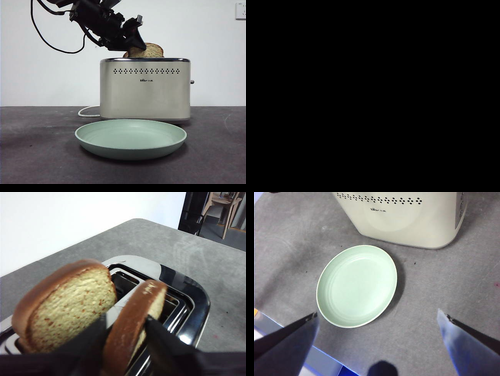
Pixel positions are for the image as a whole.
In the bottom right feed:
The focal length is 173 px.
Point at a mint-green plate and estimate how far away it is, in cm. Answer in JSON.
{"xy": [357, 286], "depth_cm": 40.8}
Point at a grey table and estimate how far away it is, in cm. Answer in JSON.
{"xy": [446, 291], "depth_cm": 34.1}
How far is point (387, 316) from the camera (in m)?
0.363
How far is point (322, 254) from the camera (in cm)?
49.5
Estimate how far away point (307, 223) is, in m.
0.573
